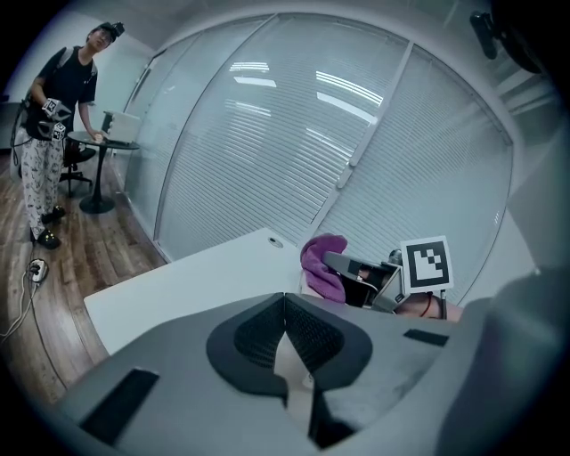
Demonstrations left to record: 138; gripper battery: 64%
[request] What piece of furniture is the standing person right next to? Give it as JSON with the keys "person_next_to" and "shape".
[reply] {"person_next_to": "table", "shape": "round"}
[request] Tell me if the point at (x=321, y=267) is beyond 7 inches from the camera.
[reply] yes
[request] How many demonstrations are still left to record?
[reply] There are 138 demonstrations left to record.
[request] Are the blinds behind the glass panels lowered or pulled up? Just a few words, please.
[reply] Lowered
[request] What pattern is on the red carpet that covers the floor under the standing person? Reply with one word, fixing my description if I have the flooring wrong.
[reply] Wood
